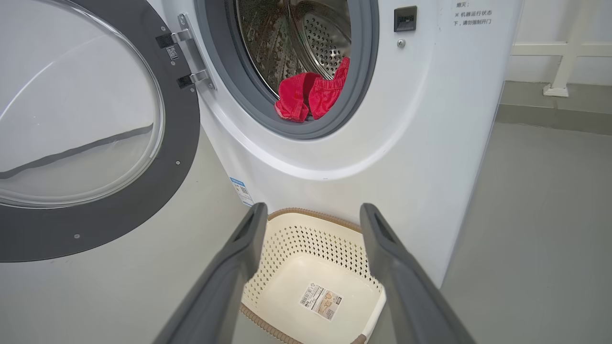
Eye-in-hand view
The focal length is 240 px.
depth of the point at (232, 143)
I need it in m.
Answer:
0.549 m
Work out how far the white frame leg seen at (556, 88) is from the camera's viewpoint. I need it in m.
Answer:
0.733 m
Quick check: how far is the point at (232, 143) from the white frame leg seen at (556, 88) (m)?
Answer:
1.038 m
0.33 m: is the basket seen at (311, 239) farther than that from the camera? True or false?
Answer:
true
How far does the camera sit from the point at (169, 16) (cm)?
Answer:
42.1 cm
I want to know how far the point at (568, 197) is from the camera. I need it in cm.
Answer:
52.6 cm
